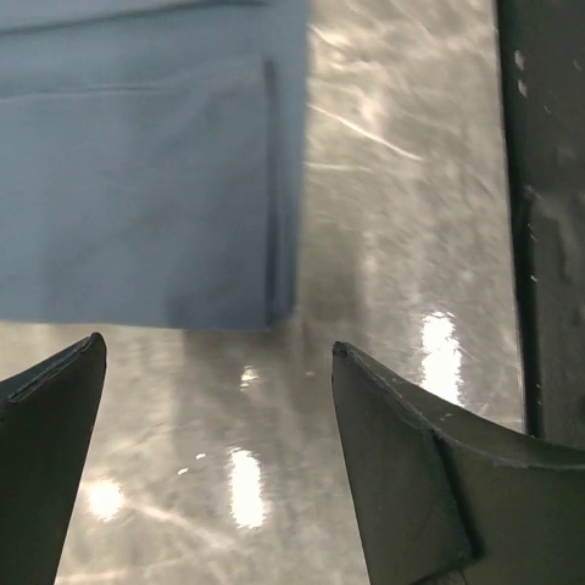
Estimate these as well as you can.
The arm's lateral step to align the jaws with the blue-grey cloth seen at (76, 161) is 69 mm to the left.
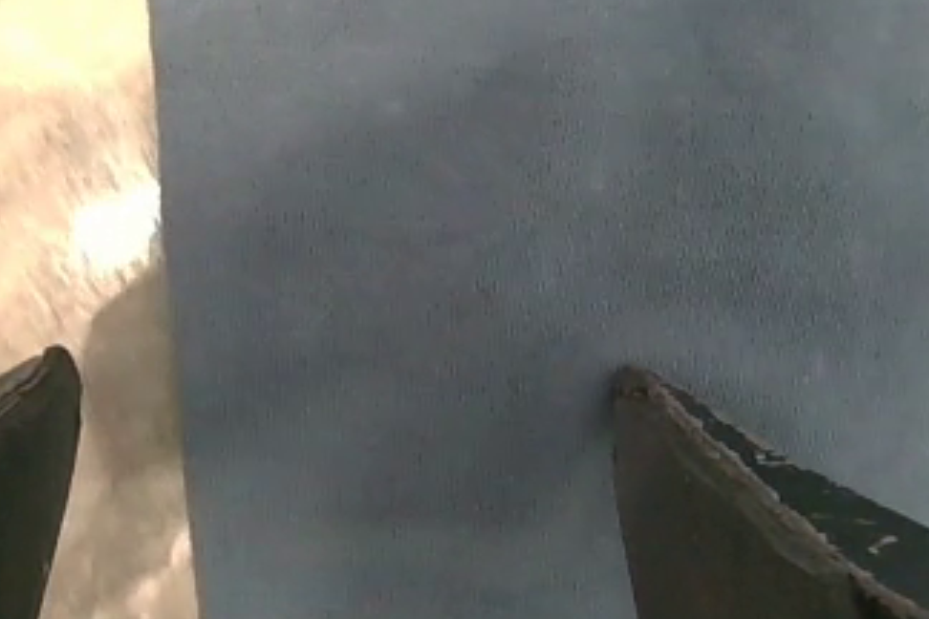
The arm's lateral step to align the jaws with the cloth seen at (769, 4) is 54 mm to the right.
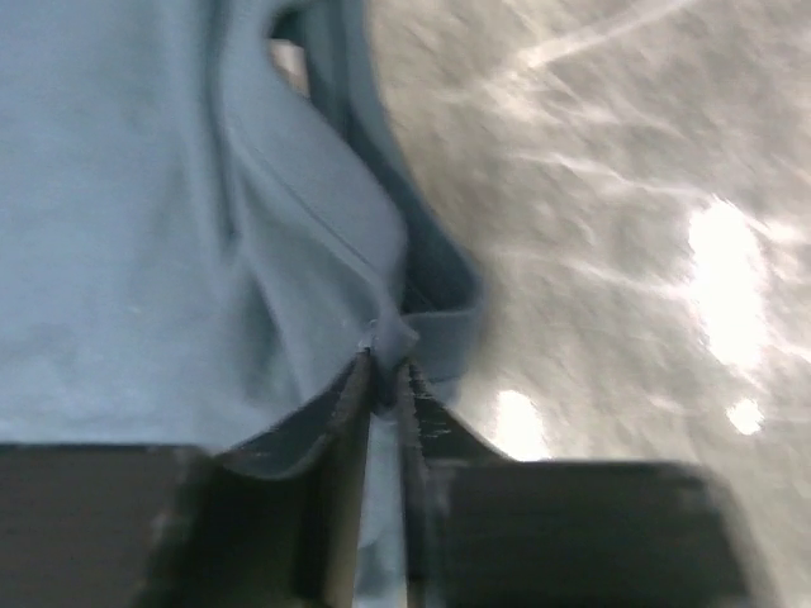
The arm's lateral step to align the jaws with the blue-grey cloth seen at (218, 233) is 62 mm to the left.
